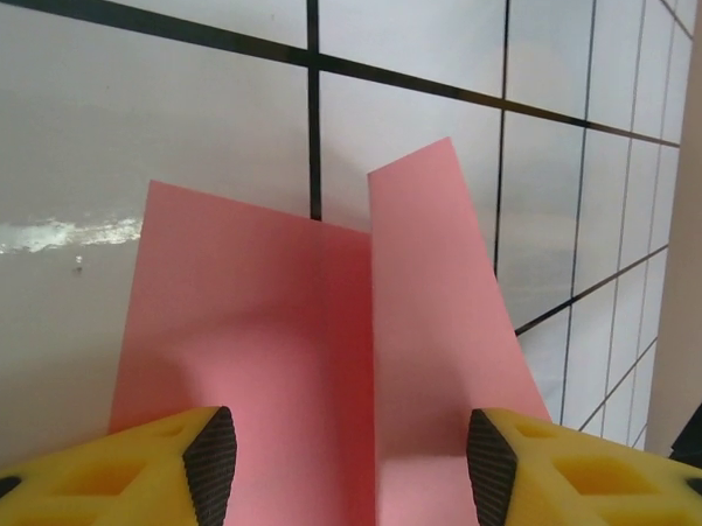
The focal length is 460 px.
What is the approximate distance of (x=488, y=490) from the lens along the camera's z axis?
83 millimetres

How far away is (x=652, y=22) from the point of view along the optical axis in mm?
330

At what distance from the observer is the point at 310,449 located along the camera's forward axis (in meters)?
0.120

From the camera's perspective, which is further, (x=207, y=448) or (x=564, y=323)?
(x=564, y=323)

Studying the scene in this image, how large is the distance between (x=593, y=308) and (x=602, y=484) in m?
0.267

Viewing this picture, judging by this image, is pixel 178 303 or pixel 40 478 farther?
pixel 178 303

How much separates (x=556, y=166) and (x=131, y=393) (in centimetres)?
21.4

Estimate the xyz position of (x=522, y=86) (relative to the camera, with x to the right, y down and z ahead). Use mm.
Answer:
(71, -73, 191)

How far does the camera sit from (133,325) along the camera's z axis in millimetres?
86

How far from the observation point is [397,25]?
0.425 feet

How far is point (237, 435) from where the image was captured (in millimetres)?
103

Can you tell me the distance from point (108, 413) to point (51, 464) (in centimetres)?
1.7

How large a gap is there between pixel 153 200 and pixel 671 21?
1.476ft

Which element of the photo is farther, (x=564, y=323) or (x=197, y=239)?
(x=564, y=323)

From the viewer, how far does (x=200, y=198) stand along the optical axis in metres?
0.092

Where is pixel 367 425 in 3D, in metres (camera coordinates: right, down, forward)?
(0.005, 0.047, 0.134)

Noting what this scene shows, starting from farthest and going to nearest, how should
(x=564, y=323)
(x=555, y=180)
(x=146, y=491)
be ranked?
(x=564, y=323)
(x=555, y=180)
(x=146, y=491)

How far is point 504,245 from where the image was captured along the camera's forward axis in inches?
7.69

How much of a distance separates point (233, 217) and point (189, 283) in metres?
0.017

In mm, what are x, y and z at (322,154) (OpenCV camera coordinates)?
(-7, -27, 115)

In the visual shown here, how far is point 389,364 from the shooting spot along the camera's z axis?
0.341 ft

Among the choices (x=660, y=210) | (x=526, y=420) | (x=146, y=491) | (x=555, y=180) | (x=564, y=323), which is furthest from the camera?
(x=660, y=210)
